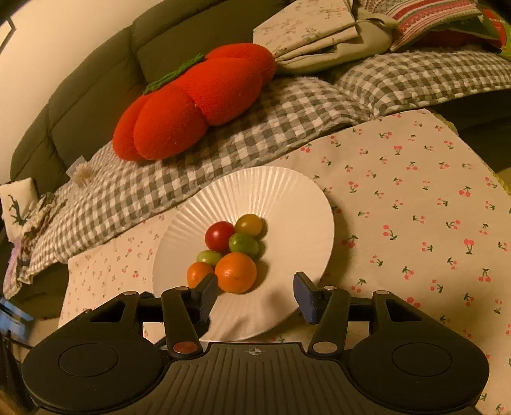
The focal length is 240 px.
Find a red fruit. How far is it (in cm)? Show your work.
Location: (217, 235)
Edge pixels: (213, 250), (224, 221)
Apparent size = √((224 − 213)² + (250 − 221)²) = 31 px
Physical size ≈ 3.5 cm
Distance from the camera = focal length × physical size / apparent size = 240 × 3.5 / 31 = 27.1 cm
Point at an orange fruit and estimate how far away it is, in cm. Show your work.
Location: (235, 271)
Edge pixels: (230, 253), (242, 293)
Apparent size = √((242 − 230)² + (293 − 253)²) = 42 px
Physical size ≈ 4.0 cm
Distance from the camera = focal length × physical size / apparent size = 240 × 4.0 / 42 = 22.9 cm
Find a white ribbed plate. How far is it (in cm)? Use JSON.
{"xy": [295, 209], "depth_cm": 25.4}
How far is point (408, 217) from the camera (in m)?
0.213
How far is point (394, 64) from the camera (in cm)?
31.7
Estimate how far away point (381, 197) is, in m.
0.243
